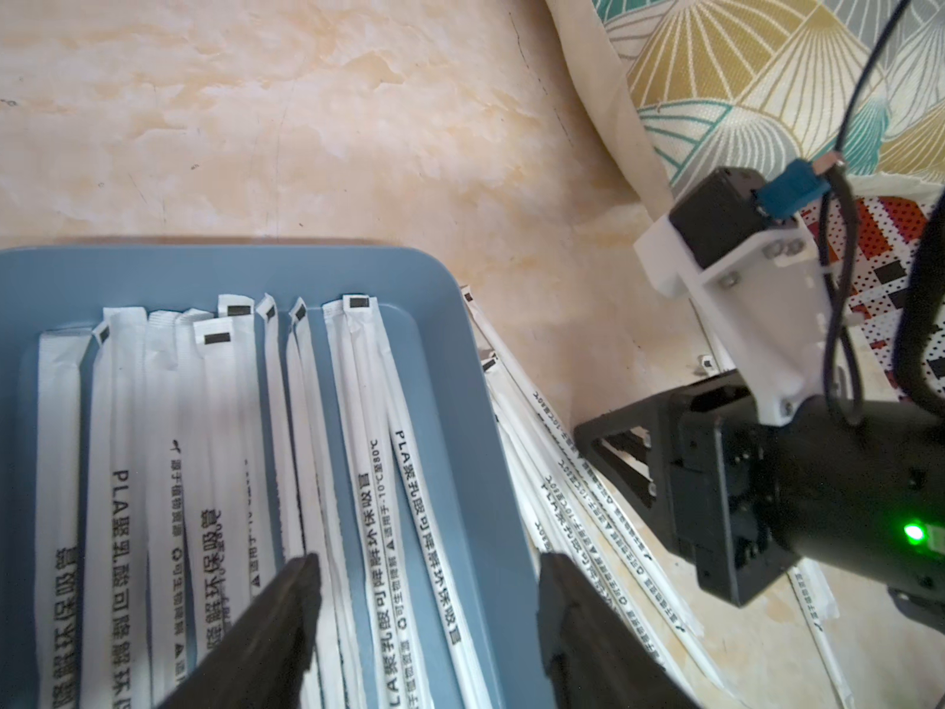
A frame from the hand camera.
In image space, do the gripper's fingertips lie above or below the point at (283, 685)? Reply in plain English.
The gripper's fingertips appear above the point at (283, 685) in the image.
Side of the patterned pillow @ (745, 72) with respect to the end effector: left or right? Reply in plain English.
Relative to the end effector, the patterned pillow @ (745, 72) falls on the right.
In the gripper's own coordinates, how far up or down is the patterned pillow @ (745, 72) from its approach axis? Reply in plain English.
The up/down offset of the patterned pillow @ (745, 72) from the tool axis, in the end effector's frame, is 4.6 in up.
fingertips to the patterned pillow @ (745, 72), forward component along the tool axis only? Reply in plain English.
To be level with the patterned pillow @ (745, 72), the gripper must still advance 7.5 in.
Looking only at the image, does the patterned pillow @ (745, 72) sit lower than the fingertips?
No.
